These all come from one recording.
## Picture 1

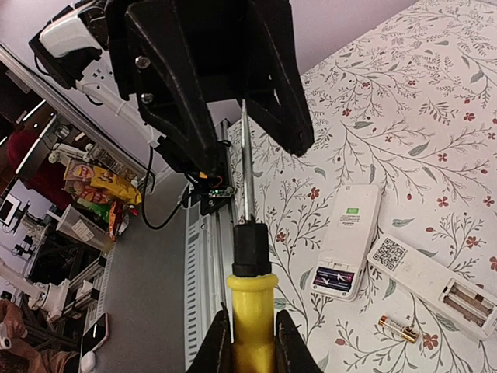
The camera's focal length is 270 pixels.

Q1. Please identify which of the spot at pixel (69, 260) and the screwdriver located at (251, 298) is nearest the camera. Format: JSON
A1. {"result": "screwdriver located at (251, 298)"}

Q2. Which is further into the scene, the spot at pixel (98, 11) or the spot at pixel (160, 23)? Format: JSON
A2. {"result": "spot at pixel (98, 11)"}

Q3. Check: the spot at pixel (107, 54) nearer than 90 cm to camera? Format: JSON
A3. {"result": true}

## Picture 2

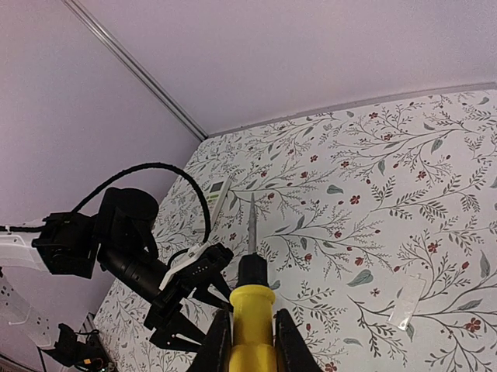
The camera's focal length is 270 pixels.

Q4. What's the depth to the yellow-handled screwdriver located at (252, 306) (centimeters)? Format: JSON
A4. {"result_cm": 8.9}

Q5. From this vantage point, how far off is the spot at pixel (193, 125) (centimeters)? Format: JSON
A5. {"result_cm": 92.0}

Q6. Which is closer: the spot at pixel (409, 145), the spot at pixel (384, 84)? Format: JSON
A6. {"result": "spot at pixel (409, 145)"}

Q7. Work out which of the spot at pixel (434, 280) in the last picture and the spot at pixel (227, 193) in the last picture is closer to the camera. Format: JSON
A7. {"result": "spot at pixel (434, 280) in the last picture"}

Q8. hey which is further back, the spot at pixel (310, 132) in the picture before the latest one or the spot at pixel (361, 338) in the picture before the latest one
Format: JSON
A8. {"result": "spot at pixel (361, 338) in the picture before the latest one"}

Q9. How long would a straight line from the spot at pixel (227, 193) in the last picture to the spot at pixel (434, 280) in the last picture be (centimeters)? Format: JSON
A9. {"result_cm": 45.4}

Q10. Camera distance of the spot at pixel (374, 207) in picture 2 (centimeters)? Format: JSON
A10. {"result_cm": 34.4}

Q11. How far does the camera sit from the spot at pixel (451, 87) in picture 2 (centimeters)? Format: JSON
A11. {"result_cm": 36.5}

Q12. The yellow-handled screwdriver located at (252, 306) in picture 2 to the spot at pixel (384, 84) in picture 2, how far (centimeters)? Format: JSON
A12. {"result_cm": 52.1}

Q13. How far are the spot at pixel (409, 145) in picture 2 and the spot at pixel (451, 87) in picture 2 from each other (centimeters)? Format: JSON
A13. {"result_cm": 16.4}

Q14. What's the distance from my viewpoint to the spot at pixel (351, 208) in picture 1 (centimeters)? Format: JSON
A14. {"result_cm": 29.3}

